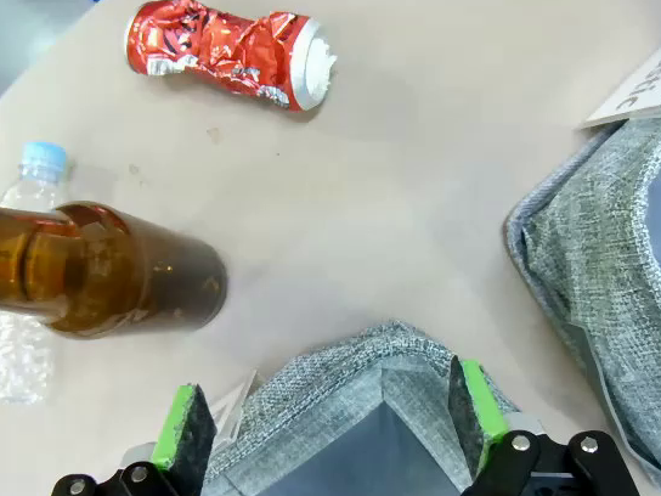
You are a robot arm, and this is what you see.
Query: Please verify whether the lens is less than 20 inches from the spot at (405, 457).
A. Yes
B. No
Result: A
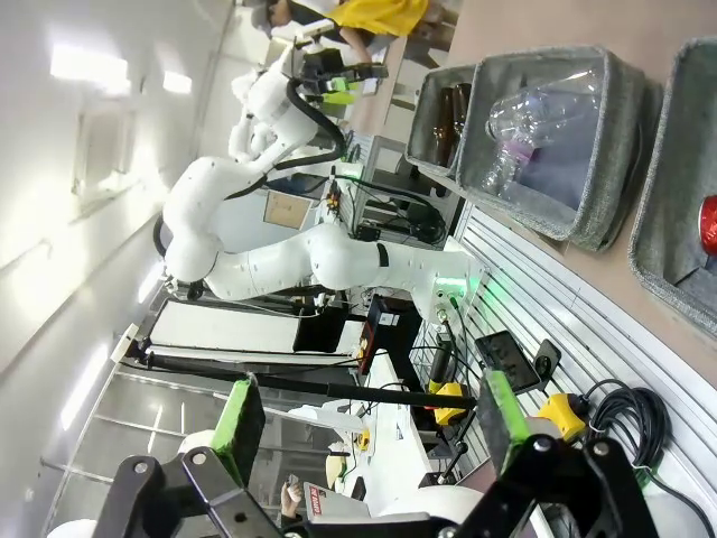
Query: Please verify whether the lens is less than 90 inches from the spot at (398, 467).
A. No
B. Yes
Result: B
